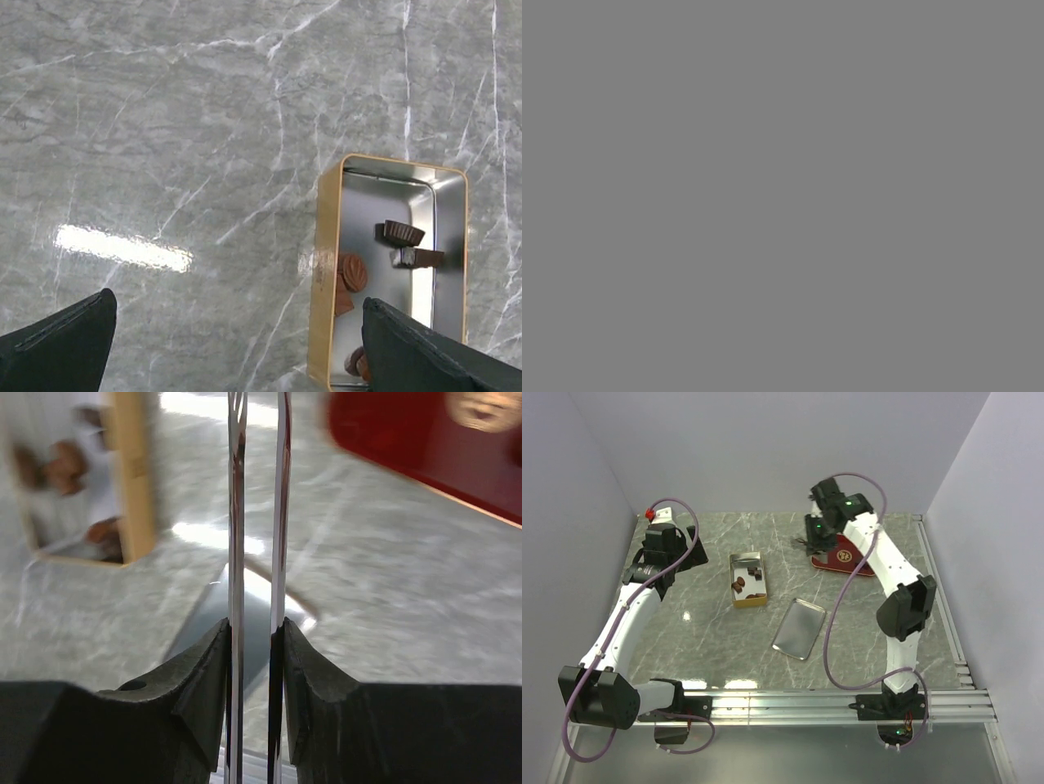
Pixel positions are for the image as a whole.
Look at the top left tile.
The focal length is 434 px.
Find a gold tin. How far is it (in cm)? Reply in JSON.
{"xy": [323, 317], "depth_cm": 34.6}
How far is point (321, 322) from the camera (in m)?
0.348
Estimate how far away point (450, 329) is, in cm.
36.8
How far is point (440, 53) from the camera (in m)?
0.427
